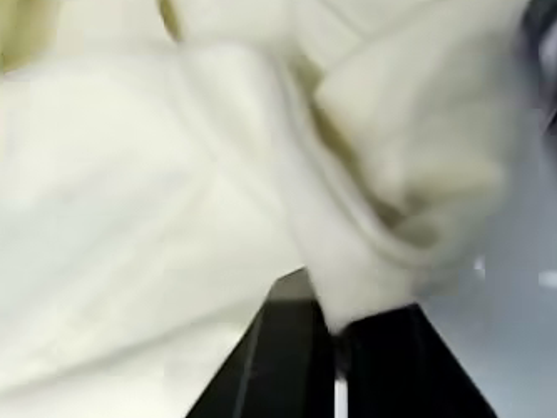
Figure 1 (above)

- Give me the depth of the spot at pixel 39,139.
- It's about 16.1 centimeters away.
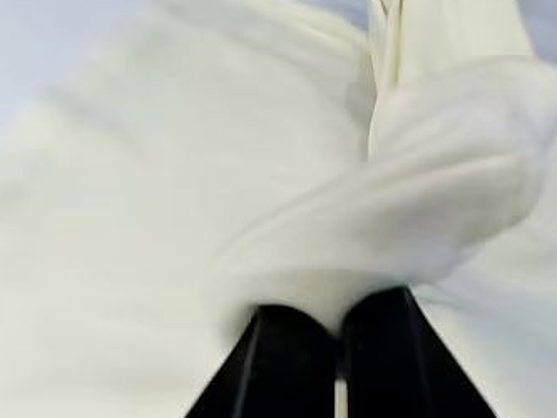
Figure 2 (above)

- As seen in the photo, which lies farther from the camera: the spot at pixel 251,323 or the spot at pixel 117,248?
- My answer is the spot at pixel 117,248.
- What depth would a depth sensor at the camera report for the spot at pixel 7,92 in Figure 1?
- 16.9 centimeters from the camera.
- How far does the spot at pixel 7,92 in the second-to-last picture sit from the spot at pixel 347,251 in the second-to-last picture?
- Approximately 13.4 centimeters.
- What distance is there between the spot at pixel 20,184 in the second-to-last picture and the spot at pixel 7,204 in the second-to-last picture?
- Around 0.7 centimeters, point to point.
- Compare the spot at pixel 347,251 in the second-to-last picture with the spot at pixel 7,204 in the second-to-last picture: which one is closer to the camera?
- The spot at pixel 347,251 in the second-to-last picture is nearer the lens.
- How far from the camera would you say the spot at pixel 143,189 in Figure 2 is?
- Maybe 22.0 centimeters.
